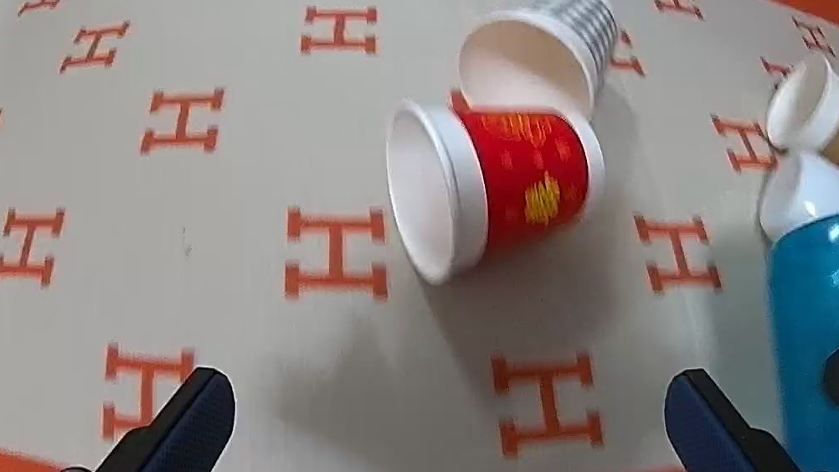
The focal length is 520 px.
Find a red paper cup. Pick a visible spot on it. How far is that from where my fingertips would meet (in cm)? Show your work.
Where the fingertips would meet: pixel (442, 363), depth ≈ 13.1 cm
Red paper cup: pixel (481, 184), depth ≈ 18.6 cm
Ahead = object depth − fingertip depth = 18.6 − 13.1 = 5.5 cm
Right of the fingertips ≈ 1.4 cm
Down from the fingertips ≈ -5.1 cm
Distance = √(ahead² + right² + down²) = √(5.5² + 1.4² + (-5.1)²) = 7.6 cm
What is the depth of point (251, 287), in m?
0.220
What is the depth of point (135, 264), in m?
0.217
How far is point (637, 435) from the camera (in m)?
0.208
